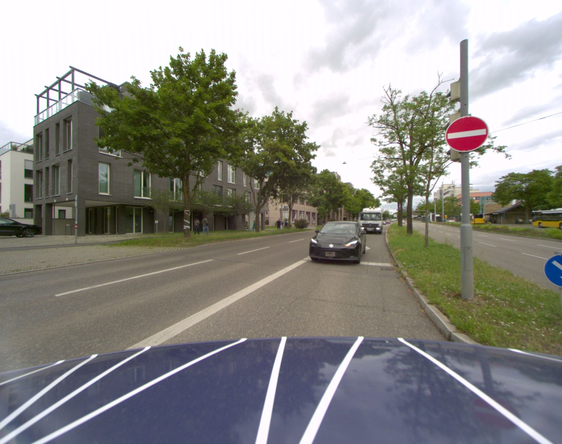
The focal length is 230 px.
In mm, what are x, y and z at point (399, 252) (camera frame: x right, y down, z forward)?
(5267, 1369, 9926)

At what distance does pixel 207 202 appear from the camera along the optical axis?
994 inches

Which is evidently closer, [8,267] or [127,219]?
[8,267]

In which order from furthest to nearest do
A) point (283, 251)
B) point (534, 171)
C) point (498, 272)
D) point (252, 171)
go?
point (534, 171)
point (252, 171)
point (283, 251)
point (498, 272)

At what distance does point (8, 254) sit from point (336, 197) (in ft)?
138

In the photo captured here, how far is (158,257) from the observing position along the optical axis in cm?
953

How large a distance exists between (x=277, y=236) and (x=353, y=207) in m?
49.9

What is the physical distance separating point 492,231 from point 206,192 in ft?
128

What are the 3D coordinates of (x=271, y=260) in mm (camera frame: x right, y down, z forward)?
(-366, 1570, 9234)

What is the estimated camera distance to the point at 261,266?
818 cm

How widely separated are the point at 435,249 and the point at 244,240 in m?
11.2

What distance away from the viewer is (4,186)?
27555 mm

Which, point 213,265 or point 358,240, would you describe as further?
point 358,240

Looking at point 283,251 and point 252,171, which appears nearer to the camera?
point 283,251

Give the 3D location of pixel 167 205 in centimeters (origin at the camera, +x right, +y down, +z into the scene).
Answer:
(-1007, -144, 2044)

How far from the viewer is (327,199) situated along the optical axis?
1796 inches

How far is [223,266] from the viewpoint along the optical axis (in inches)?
318

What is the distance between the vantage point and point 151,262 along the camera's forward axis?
8663 mm

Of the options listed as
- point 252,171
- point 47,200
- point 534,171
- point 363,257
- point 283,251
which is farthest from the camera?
point 534,171

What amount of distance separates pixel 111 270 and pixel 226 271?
3.69 m

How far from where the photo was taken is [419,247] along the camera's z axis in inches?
462

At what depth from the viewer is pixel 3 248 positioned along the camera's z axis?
40.7 ft

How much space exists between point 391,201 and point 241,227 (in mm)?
30861
